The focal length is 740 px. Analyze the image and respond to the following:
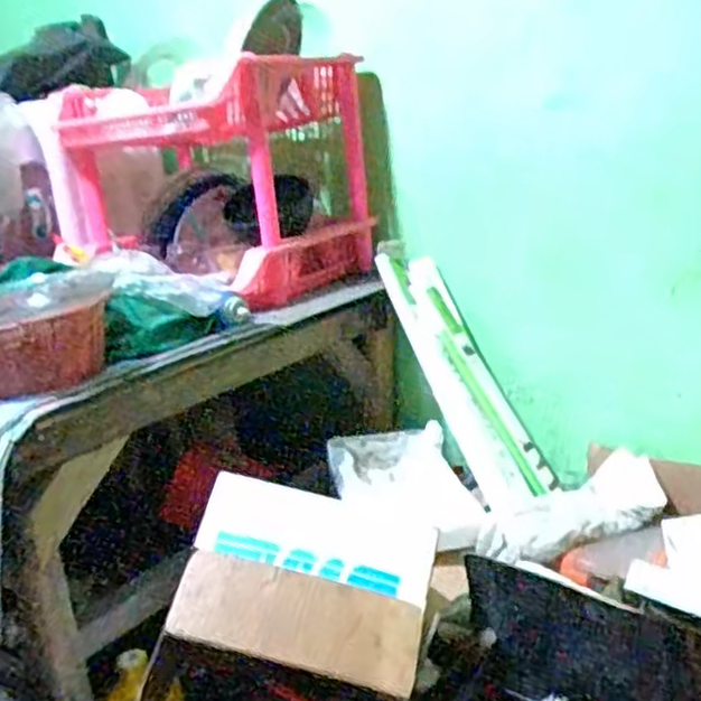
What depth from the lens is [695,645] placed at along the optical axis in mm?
869

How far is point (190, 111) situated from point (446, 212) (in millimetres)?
432

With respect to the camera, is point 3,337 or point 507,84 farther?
point 507,84

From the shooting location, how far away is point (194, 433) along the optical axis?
3.337 ft

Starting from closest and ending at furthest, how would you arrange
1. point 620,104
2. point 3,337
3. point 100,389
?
point 3,337, point 100,389, point 620,104

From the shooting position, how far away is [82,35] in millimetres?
1307

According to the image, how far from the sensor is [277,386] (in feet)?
3.669

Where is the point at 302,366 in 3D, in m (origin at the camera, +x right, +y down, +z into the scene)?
(-0.074, 0.025, 1.150)

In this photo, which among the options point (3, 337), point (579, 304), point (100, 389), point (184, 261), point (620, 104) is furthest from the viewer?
point (184, 261)

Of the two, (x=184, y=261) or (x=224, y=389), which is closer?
(x=224, y=389)

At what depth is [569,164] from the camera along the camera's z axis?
1.102 metres

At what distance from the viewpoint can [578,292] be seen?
1139 mm

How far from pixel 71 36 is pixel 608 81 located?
0.893 m

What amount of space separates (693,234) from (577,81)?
27.5 cm

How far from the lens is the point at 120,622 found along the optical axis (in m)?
0.987

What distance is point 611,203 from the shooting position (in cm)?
107.9

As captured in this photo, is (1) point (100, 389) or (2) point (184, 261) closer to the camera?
(1) point (100, 389)

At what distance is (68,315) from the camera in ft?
2.655

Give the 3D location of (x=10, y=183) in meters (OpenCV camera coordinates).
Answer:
(-0.565, -0.278, 1.229)

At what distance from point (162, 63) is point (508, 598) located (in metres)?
1.047

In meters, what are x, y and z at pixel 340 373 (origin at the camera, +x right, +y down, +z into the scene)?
(-0.016, 0.038, 1.212)

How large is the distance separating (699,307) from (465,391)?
0.351 meters

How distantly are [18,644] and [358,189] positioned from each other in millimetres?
828
